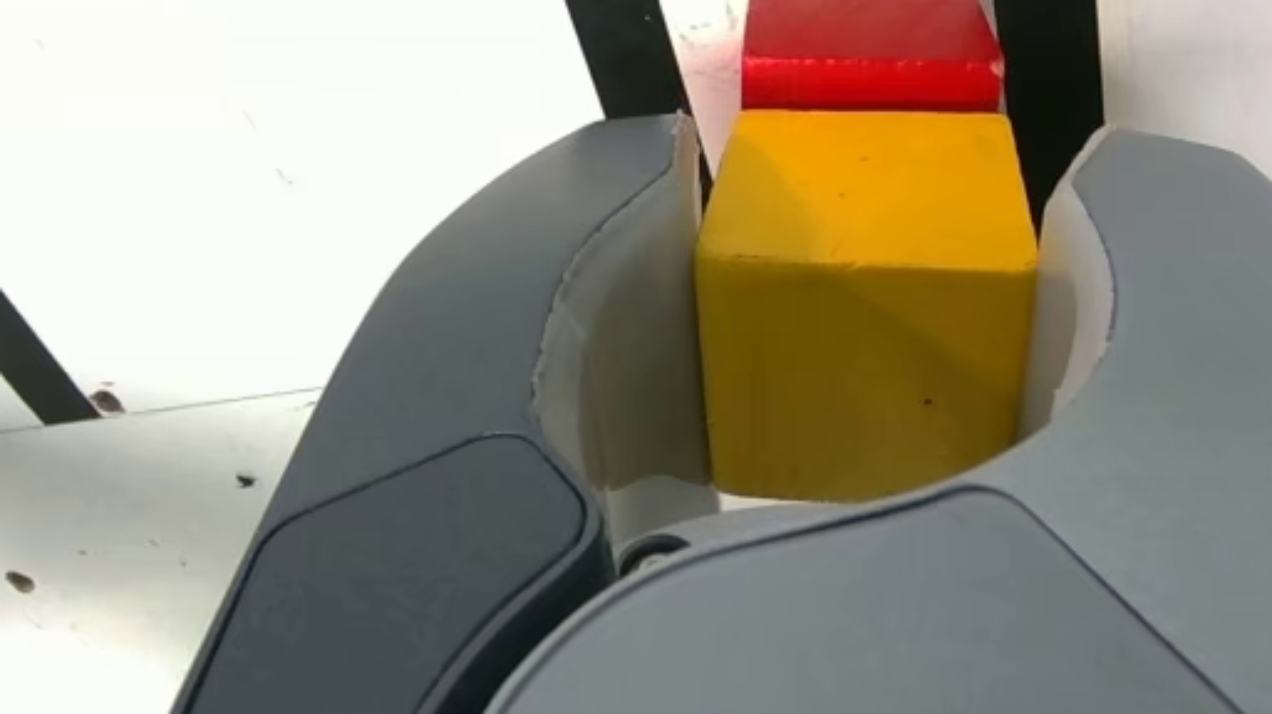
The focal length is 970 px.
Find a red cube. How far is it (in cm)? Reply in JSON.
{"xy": [829, 40], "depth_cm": 15.3}
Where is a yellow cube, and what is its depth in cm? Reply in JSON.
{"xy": [829, 350], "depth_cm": 11.5}
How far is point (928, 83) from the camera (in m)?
0.146
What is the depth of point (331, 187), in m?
0.218
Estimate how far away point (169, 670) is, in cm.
33.4
